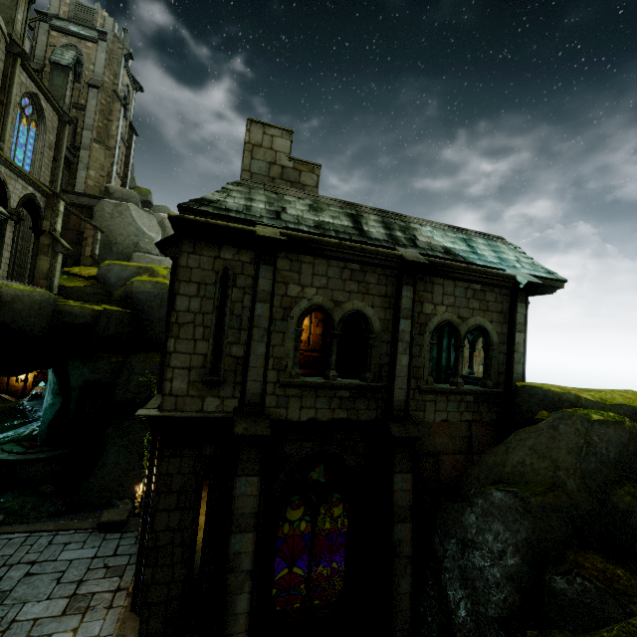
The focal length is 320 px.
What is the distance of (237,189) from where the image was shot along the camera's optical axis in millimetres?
8320

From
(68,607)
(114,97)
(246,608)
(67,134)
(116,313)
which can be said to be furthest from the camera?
(114,97)

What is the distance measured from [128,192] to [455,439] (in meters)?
31.1

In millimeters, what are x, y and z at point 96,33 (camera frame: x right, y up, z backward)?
(-19152, 24551, -27422)

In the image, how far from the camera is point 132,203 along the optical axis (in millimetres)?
27844

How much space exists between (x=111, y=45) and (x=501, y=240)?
3665cm

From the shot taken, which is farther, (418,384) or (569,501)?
(418,384)

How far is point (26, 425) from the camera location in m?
20.3

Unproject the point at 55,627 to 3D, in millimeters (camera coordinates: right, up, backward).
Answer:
(-6335, -7437, -7664)

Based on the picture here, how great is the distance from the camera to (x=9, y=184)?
14789 millimetres

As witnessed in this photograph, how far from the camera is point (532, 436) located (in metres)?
7.12

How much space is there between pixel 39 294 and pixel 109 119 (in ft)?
73.0

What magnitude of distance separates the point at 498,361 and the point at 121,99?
35808 millimetres

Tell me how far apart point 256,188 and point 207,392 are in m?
5.43

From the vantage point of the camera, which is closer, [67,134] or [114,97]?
[67,134]

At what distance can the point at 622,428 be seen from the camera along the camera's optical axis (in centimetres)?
607

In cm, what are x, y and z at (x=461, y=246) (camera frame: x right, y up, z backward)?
(450, 227, -1004)

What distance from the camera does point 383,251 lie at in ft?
26.5

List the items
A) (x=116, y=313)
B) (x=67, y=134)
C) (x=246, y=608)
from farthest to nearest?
(x=67, y=134) > (x=116, y=313) > (x=246, y=608)

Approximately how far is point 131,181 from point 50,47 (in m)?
11.6

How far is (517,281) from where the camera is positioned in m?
9.38

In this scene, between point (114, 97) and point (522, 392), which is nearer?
point (522, 392)

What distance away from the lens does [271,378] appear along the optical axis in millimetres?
7391
